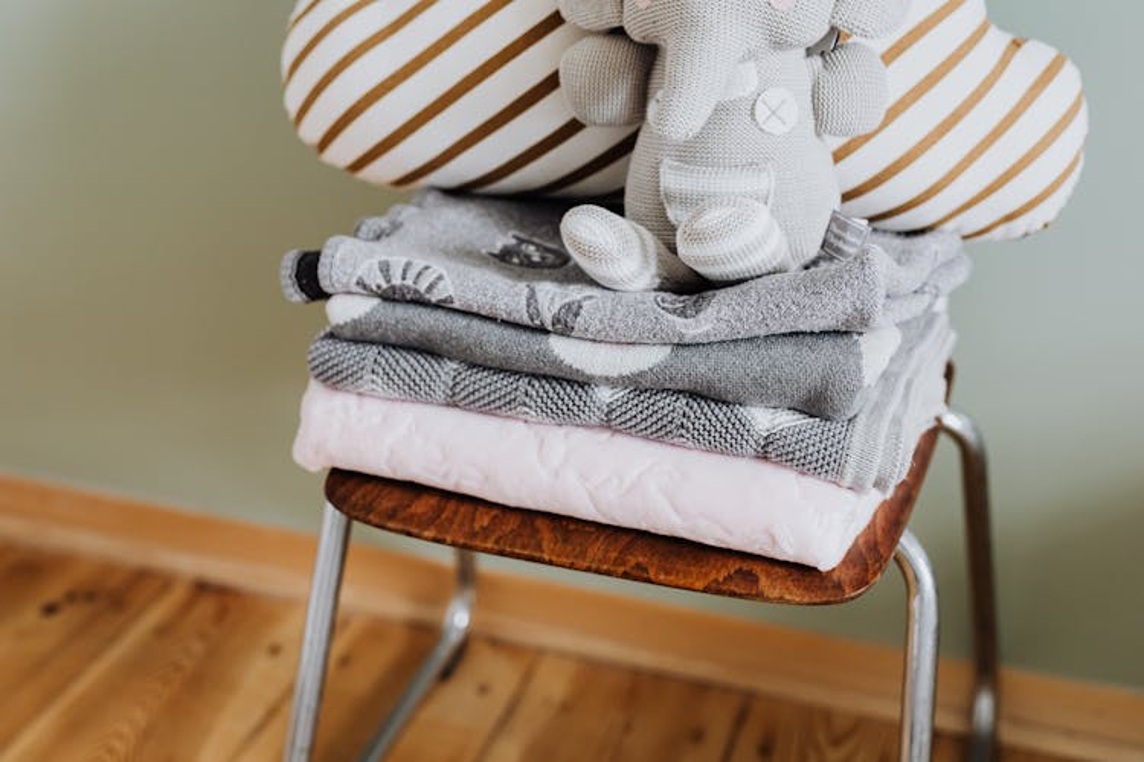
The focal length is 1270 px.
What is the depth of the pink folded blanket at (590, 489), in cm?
70.8
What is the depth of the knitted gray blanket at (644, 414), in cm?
70.0
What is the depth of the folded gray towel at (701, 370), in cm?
67.9
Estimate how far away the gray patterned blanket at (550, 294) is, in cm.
72.1
